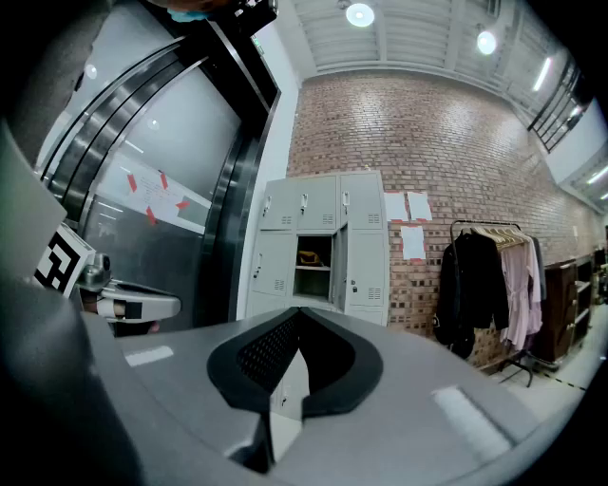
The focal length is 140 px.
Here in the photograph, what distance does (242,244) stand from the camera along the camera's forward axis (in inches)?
36.82

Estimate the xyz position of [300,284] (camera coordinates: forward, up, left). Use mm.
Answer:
(1041, -351, 15)

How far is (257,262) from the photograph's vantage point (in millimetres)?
1006

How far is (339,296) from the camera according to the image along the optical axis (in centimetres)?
70.4

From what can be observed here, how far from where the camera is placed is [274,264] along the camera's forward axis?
964mm

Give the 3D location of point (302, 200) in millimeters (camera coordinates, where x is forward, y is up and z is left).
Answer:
(1034, 273, 0)

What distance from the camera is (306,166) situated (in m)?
1.668

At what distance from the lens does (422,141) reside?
50.22 inches

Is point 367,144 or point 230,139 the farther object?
point 367,144

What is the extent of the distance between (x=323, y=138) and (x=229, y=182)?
4.714 feet

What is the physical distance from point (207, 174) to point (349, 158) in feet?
4.845

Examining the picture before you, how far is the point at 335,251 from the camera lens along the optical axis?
86.0cm

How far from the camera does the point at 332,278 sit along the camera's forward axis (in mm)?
823

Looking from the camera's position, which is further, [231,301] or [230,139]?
[230,139]

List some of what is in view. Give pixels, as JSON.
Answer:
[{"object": "brick wall", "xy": [456, 142]}]

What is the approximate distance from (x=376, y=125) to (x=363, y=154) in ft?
2.048

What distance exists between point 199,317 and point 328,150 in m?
2.129
